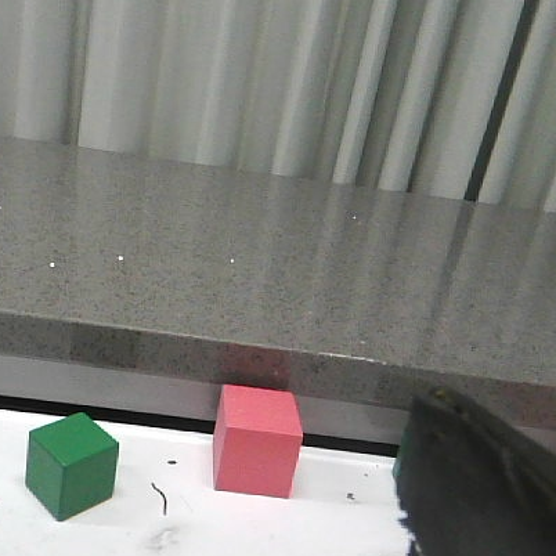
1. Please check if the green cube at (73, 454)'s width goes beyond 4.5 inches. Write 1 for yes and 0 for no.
0
